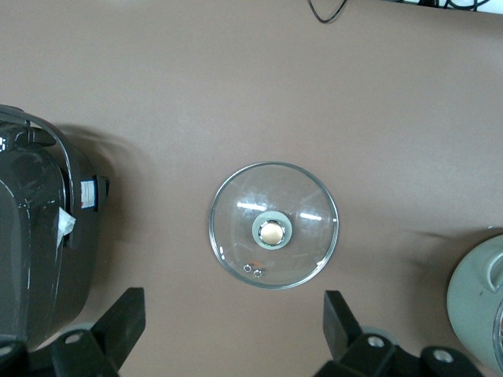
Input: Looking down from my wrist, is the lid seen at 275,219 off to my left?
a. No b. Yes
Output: a
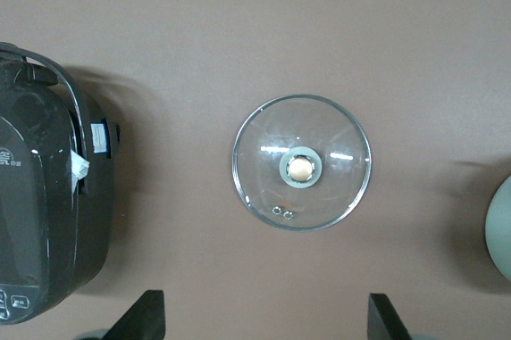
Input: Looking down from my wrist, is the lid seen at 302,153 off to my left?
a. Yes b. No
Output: b
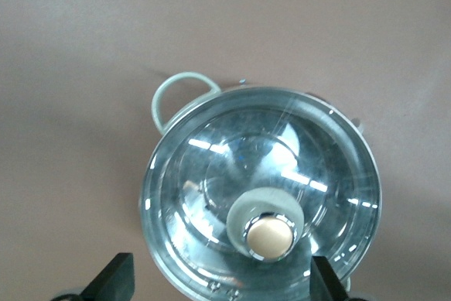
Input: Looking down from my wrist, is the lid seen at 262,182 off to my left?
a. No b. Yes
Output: a
